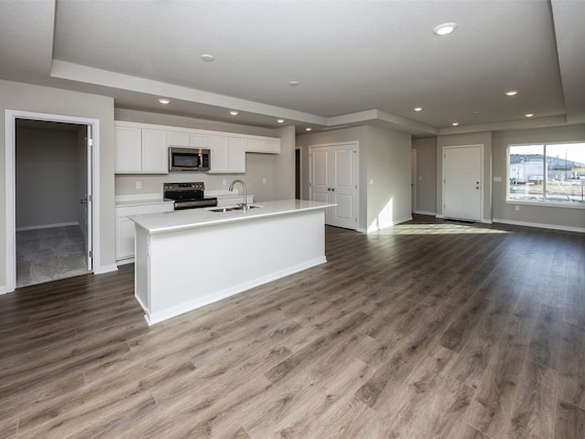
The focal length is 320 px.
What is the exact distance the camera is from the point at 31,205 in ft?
24.4

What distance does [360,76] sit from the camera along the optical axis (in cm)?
397

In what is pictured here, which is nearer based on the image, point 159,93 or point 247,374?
point 247,374

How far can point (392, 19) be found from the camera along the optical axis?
8.30 feet

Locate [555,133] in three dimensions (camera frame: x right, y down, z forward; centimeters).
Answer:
(598, -196, 702)

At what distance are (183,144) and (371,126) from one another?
395 centimetres

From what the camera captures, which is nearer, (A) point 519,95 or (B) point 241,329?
(B) point 241,329

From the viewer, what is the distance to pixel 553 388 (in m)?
1.96

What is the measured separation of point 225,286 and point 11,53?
9.50ft

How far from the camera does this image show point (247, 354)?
2411 millimetres

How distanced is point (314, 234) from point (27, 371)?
11.0ft

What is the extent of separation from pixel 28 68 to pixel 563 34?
4745 mm

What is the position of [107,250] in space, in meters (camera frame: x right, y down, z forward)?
(-2.53, 0.42, 4.41)

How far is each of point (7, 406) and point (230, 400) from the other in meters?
1.29

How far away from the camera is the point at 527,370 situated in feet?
7.02

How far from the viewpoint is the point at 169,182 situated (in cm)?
573

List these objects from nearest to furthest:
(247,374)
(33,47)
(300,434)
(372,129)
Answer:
1. (300,434)
2. (247,374)
3. (33,47)
4. (372,129)

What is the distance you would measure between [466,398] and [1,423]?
2644 mm

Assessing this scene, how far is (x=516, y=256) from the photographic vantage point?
4950 millimetres

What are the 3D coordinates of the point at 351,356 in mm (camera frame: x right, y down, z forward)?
(441, 1024, 2357)

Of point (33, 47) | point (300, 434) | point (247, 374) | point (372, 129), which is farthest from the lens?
point (372, 129)

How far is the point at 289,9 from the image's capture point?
242 cm

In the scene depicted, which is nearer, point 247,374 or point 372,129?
point 247,374
